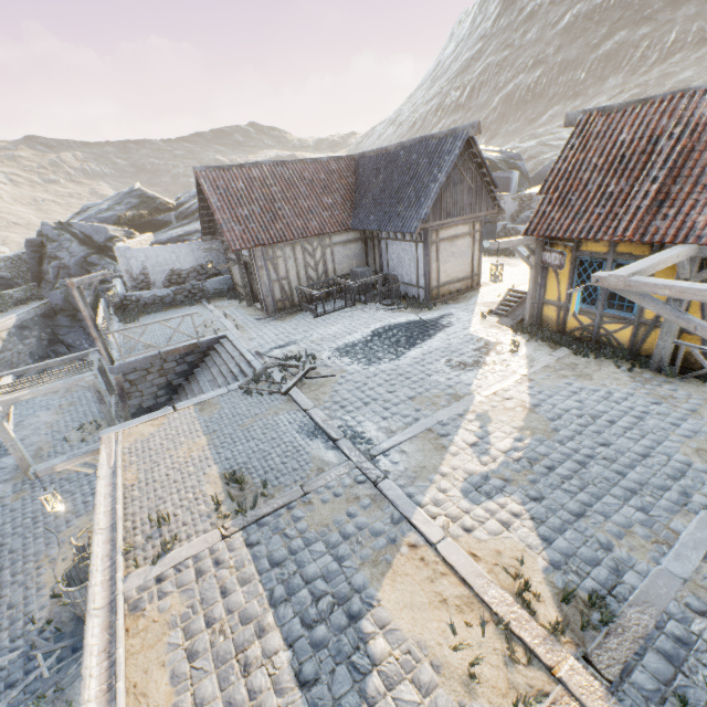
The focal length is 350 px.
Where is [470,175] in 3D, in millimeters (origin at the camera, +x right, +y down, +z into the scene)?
(4402, -6738, 13352)

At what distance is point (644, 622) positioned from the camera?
3941 mm

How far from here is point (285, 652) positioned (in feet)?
13.3

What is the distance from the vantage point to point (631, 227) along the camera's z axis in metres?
7.81

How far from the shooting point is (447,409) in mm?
7879

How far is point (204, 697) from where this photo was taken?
3.78 meters

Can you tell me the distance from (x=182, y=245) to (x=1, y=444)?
1153 centimetres

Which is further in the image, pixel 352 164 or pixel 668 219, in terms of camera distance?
pixel 352 164

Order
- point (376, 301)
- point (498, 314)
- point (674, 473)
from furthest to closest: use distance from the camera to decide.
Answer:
point (376, 301), point (498, 314), point (674, 473)

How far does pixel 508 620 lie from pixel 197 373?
12.4 metres

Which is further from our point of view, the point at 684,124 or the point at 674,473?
the point at 684,124

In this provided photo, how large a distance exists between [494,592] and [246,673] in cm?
301

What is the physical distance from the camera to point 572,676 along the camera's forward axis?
11.7 feet

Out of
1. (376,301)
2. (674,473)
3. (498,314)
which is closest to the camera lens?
(674,473)

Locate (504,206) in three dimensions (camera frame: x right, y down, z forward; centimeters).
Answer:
(1050, -1027, 2462)

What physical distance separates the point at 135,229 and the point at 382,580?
33852mm

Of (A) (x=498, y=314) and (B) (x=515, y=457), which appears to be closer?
(B) (x=515, y=457)

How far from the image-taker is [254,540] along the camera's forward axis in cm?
543

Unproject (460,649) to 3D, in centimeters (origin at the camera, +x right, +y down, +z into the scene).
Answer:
(115, 318, 380)

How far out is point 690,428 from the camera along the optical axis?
6555 mm

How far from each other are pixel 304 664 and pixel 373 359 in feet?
24.3

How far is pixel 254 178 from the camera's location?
15328 mm

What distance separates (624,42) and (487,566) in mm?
103284
